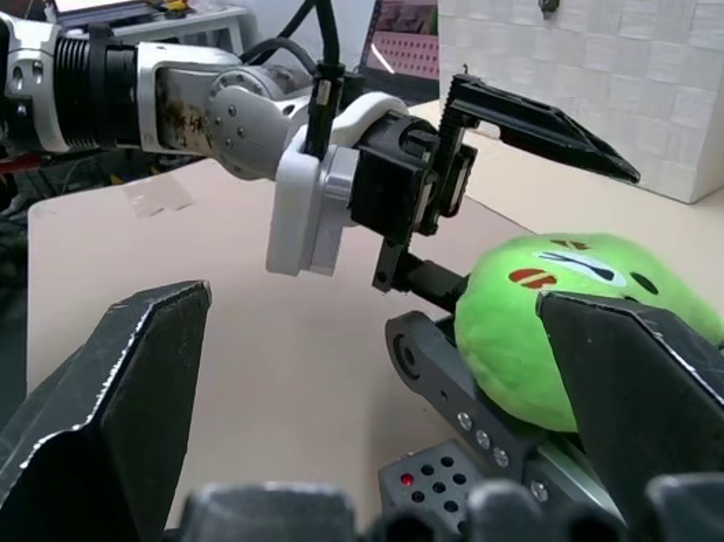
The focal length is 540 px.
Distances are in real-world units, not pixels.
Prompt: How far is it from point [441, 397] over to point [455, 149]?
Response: approx. 10.9 centimeters

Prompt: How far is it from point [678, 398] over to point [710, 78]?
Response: approx. 43.3 centimeters

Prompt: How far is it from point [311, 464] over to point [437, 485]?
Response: approx. 6.7 centimeters

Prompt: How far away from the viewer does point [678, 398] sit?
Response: approx. 6.9 centimeters

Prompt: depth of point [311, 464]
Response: approx. 26.2 centimeters

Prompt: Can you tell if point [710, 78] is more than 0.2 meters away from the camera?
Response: yes

